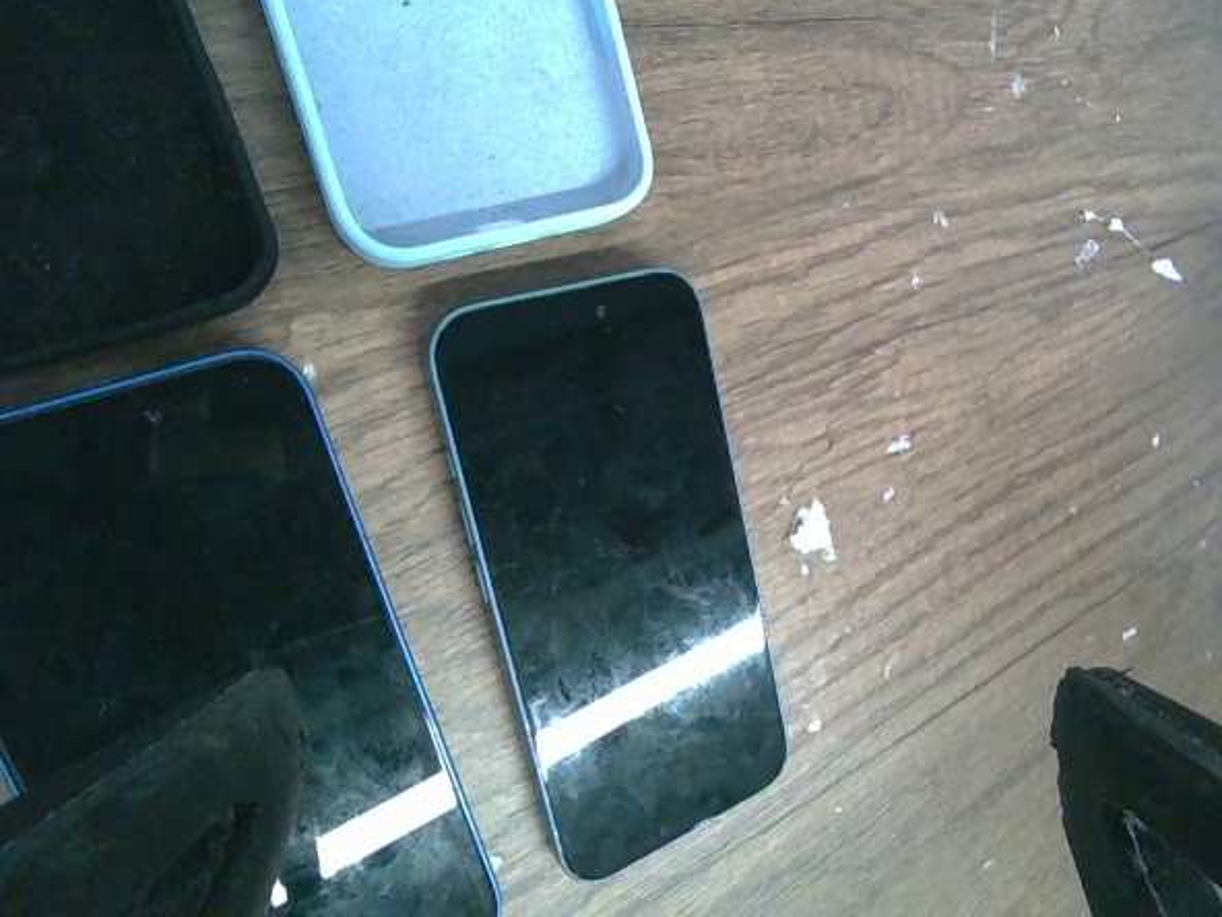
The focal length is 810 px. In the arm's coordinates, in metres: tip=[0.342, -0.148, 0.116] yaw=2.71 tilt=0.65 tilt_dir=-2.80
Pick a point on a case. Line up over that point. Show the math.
Case: at (457, 58)
Going straight down, the gripper lands at: (456, 578)
Error right in the picture ≈ -0.001 m
Error up in the picture ≈ 0.120 m
Picture right, in the arm's axes = (cos(yaw), sin(yaw)) = (cos(2.71), sin(2.71)) = (-0.908, 0.418)
Picture up, in the arm's axes = (-sin(yaw), cos(yaw)) = (-0.418, -0.908)
Move = error right * picture right + error up * picture up = -0.001 * (-0.908, 0.418) + 0.120 * (-0.418, -0.908) = (-0.049, -0.109) m
Target = tip + move = (0.342, -0.148) + (-0.049, -0.109) = (0.293, -0.257) m
Distance to move = sqrt((-0.049)^2 + (-0.109)^2) = 0.120 m
Lined up to begin with (within 0.02 m)? 0.120 >= 0.02, so no
